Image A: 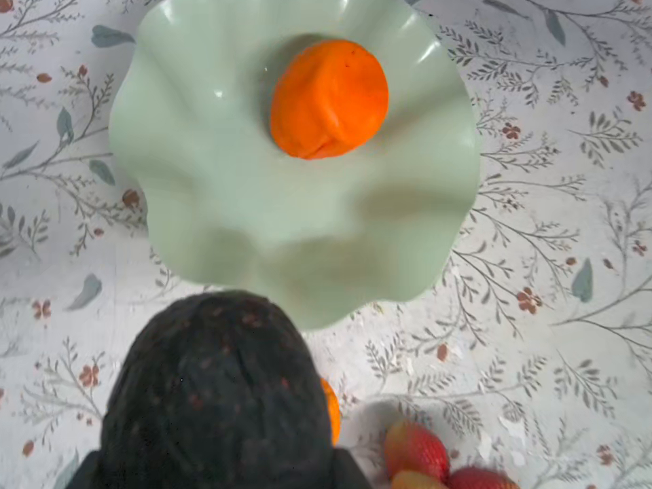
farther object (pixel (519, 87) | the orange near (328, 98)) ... pixel (519, 87)
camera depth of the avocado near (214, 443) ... 7.5 centimetres
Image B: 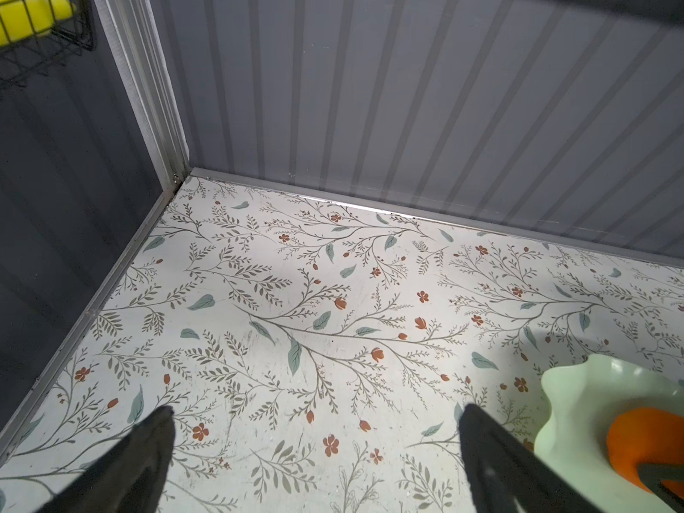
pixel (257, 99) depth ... 41.9 centimetres
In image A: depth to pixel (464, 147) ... 31.6 centimetres
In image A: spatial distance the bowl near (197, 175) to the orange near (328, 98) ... 9.7 centimetres
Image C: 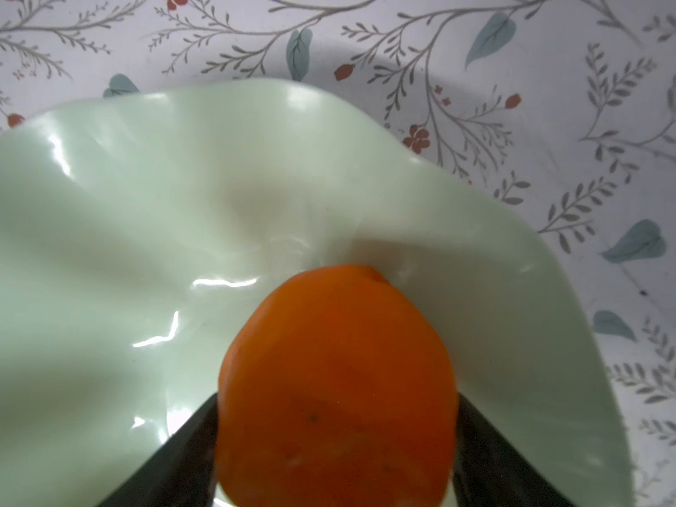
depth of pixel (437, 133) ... 13.8 centimetres
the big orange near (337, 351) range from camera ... 7.3 centimetres
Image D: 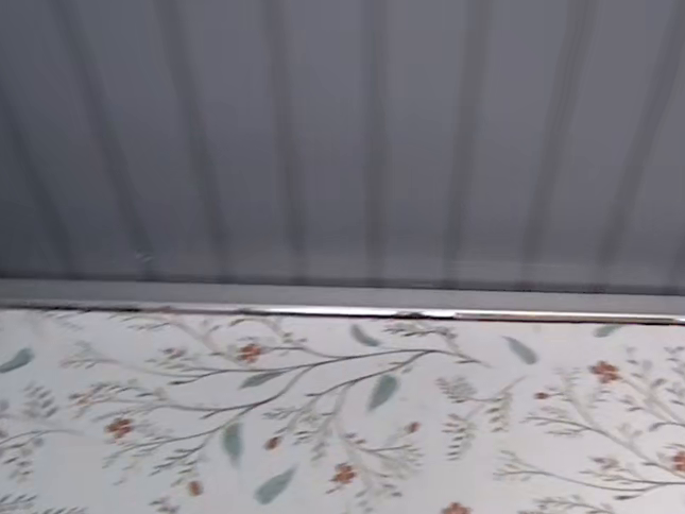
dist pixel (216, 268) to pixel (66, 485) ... 18.9 centimetres
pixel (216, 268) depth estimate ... 55.3 centimetres
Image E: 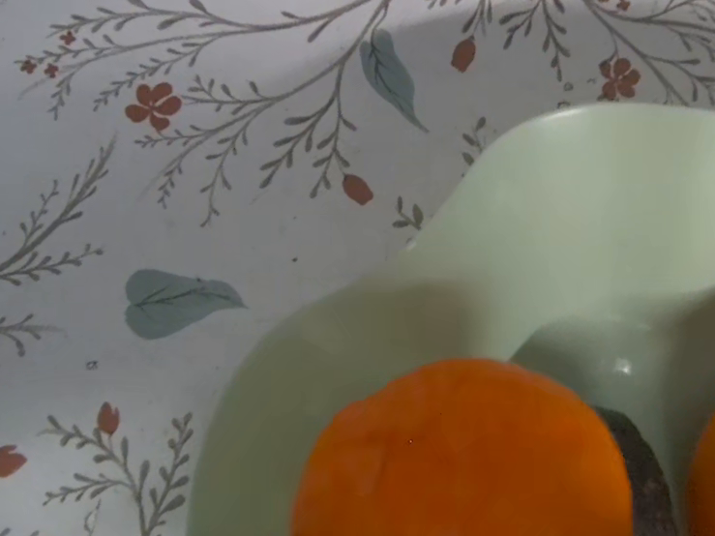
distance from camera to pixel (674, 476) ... 16.4 centimetres
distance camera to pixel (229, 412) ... 13.1 centimetres
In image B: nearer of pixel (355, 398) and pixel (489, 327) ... pixel (355, 398)
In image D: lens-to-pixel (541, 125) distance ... 45.6 centimetres
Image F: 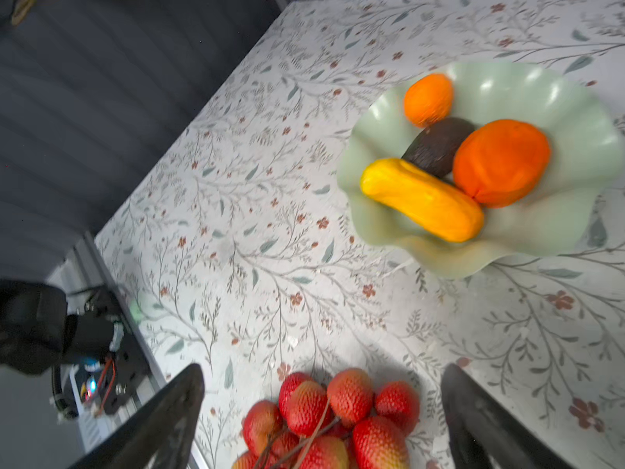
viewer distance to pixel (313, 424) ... 20.3 centimetres
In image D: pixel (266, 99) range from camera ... 46.1 centimetres
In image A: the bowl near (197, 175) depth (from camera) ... 29.9 centimetres
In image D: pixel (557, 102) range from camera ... 44.5 centimetres
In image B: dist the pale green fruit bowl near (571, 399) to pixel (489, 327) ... 10.3 centimetres
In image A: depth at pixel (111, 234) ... 28.1 centimetres
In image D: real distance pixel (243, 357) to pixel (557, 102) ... 24.8 centimetres
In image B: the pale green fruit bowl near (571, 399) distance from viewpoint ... 32.5 centimetres
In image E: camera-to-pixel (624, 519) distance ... 9.1 centimetres
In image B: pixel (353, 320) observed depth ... 36.8 centimetres
